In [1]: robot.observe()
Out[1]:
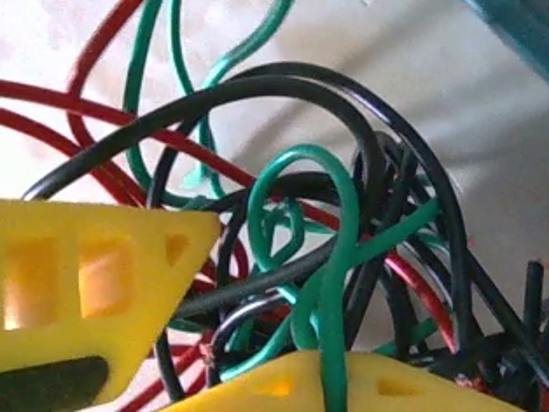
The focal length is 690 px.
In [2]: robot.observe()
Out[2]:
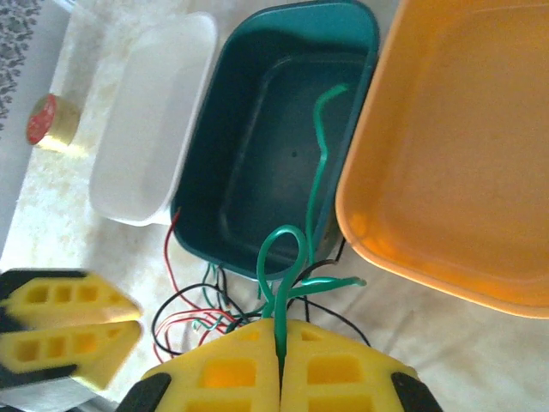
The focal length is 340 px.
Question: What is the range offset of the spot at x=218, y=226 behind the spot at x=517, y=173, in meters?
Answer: About 0.124m.

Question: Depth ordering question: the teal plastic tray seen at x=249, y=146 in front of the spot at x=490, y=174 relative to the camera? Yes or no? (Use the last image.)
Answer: No.

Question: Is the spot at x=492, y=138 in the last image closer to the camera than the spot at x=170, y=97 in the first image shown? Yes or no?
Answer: No.

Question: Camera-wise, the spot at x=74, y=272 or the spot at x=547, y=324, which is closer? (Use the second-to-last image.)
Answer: The spot at x=74, y=272.

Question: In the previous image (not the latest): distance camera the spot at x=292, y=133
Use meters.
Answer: About 0.180m.

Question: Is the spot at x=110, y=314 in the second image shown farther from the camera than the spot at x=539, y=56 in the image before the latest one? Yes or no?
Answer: Yes.

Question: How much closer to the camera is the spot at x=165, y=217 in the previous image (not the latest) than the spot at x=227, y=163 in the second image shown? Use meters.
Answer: 0.265m.

